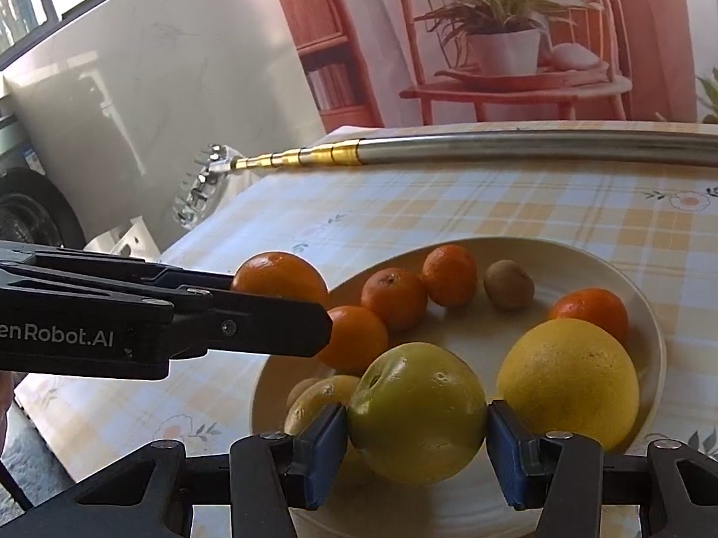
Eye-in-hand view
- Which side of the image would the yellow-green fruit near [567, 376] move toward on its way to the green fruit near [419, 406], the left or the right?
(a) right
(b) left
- b
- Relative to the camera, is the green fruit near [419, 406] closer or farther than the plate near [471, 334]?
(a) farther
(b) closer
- b
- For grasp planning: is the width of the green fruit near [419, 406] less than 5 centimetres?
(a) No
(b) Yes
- b
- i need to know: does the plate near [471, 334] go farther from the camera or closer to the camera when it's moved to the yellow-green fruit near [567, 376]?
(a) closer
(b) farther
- a
